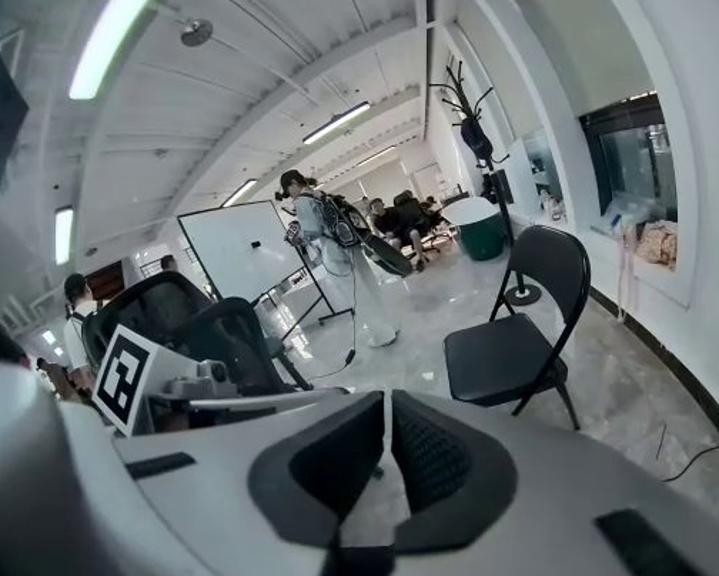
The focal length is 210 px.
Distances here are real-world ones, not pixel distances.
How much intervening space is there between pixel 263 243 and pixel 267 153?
2621mm

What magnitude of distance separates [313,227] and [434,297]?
4.756 ft

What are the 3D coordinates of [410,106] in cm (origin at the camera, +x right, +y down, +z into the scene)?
(97.9, -388.6, 373.1)

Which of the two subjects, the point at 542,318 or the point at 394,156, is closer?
the point at 542,318

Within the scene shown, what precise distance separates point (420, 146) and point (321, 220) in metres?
4.613

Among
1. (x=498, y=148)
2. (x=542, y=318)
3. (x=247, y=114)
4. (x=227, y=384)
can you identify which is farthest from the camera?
(x=247, y=114)

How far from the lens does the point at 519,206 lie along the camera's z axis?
188.3cm

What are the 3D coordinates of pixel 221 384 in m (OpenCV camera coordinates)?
(-0.110, 0.075, 0.152)

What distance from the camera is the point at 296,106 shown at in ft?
8.502

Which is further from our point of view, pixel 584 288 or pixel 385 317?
pixel 385 317

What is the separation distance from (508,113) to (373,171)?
4.072 m

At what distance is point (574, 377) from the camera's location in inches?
28.81

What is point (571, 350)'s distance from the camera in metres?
0.854

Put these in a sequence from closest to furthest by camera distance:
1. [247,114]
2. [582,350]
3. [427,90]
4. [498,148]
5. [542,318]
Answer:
[582,350] < [542,318] < [498,148] < [247,114] < [427,90]

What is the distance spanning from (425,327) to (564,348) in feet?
3.607

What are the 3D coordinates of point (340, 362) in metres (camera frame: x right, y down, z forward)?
(-0.188, 0.702, 1.983)

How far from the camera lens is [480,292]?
1.855 meters

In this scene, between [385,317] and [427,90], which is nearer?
[385,317]

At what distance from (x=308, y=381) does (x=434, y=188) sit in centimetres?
508.3

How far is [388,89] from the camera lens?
117.65 inches

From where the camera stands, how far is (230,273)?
5.940 ft

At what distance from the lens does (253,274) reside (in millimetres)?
2016

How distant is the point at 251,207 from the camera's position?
221.2 cm
